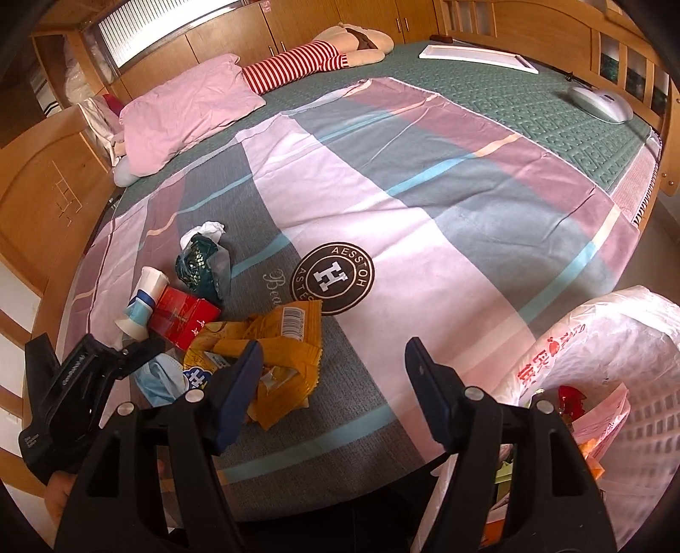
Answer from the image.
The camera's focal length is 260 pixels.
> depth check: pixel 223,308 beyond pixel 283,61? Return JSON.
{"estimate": false}
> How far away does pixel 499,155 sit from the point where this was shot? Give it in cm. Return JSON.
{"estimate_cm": 29.0}
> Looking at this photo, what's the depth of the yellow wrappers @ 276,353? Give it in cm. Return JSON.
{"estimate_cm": 15.8}
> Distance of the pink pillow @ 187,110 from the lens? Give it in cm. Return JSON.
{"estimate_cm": 60.5}
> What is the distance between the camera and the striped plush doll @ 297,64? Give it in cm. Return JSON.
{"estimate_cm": 75.4}
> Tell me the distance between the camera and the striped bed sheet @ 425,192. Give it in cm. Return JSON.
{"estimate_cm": 27.9}
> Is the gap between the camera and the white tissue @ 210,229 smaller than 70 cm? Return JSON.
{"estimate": true}
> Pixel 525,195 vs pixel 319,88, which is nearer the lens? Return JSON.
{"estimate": "pixel 525,195"}
